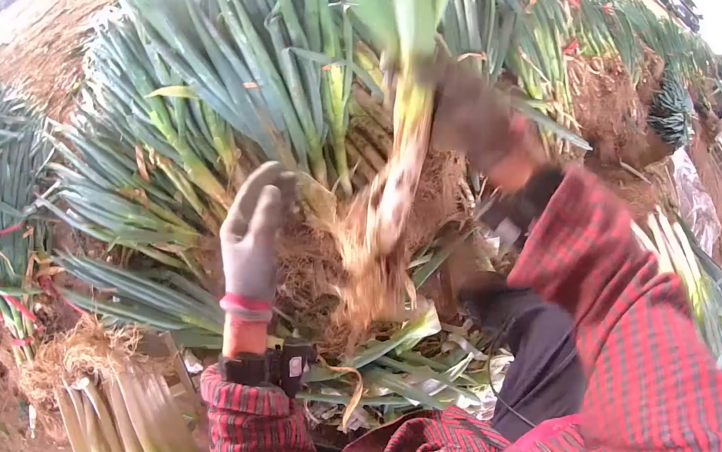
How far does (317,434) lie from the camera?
72.4 centimetres

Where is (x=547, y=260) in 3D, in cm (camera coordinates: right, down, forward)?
(17.5, 3.1, 27.0)

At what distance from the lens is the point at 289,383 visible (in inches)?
12.92

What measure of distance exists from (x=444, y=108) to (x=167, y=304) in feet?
2.627

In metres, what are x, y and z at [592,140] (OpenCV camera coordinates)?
(0.982, -0.371, 1.108)

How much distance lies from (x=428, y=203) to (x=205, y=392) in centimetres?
62.6

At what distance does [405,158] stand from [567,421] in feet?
1.131

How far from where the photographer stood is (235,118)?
65.6 centimetres

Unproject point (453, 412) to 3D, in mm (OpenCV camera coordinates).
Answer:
(174, 351, 531)

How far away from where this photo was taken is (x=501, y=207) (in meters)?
0.302

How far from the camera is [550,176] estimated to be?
0.287 m

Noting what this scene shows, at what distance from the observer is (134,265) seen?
28.96 inches

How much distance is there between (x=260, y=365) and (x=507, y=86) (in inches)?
40.67

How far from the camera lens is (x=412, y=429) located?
454 mm

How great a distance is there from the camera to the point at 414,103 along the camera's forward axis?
0.934 feet

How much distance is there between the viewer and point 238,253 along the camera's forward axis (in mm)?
309
